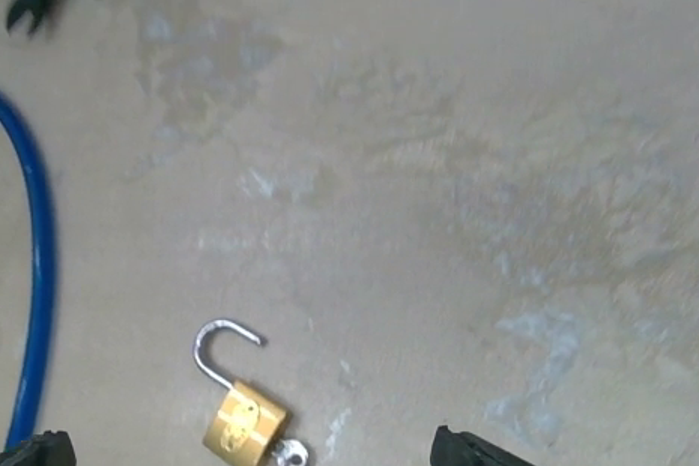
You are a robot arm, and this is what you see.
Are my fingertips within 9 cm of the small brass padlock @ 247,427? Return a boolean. false
